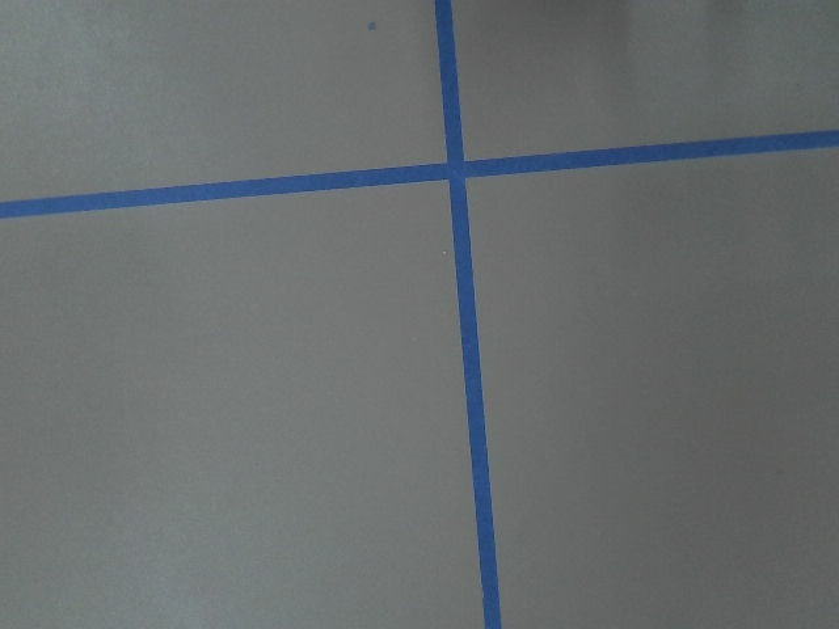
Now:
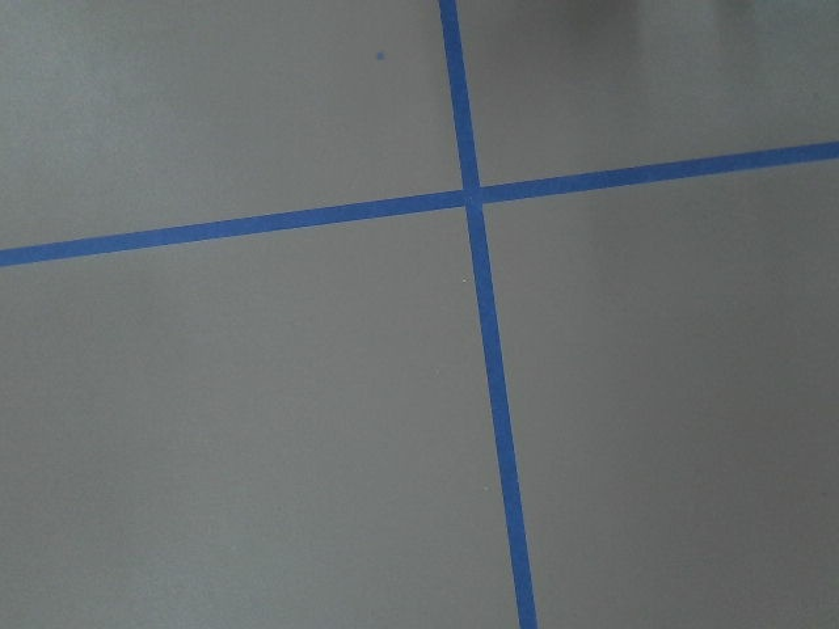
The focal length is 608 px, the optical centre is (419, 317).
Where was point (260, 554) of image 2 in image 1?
[237, 506]
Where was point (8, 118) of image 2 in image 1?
[3, 72]
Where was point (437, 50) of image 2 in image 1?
[428, 22]
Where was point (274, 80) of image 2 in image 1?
[266, 45]
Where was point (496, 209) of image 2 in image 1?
[478, 183]
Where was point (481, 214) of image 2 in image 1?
[464, 188]
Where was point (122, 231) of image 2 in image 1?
[113, 189]
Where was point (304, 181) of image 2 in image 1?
[292, 148]
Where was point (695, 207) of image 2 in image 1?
[672, 191]
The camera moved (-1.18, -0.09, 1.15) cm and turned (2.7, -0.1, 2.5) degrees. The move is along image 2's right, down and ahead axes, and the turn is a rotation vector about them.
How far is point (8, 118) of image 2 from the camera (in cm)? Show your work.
In image 1: (3, 72)
Lens distortion: small
Corrected for the turn = (3, 72) rotated by (-2.7, 0.1, -2.5) degrees = (2, 123)
Shift in x = 2 − 8 = -6 px, too small to triangulate
Depth by eye ≈ 37.4 cm
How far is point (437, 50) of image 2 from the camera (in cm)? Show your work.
In image 1: (428, 22)
Lens distortion: small
Corrected for the turn = (428, 22) rotated by (-2.7, 0.1, -2.5) degrees = (417, 56)
Shift in x = 417 − 437 = -20 px
Pixels from centre = 417 − 419 = -2 px
Depth = (focal length × move right − pixels from centre × move ahead) ÷ shift = (608 × (-1.18) − (-2) × 1.15) ÷ (-20) = (-717.44 − (-2.3)) ÷ (-20) = -715.14 ÷ (-20) = 35.8 cm
